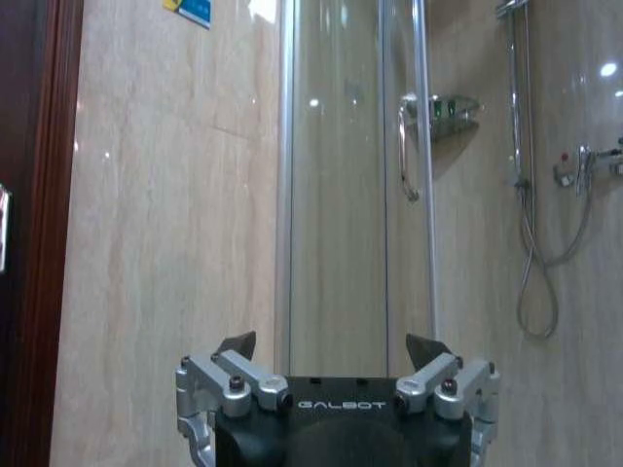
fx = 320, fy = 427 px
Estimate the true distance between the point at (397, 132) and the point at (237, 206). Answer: Approx. 0.459 meters
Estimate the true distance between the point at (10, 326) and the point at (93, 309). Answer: Approx. 0.147 meters
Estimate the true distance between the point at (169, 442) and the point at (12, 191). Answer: Approx. 0.536 meters
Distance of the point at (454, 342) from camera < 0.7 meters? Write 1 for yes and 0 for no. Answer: 0
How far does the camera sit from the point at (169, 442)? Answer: Approx. 0.739 meters
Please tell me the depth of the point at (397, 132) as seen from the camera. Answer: Approx. 0.669 meters
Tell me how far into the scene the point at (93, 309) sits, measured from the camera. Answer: Approx. 0.671 meters
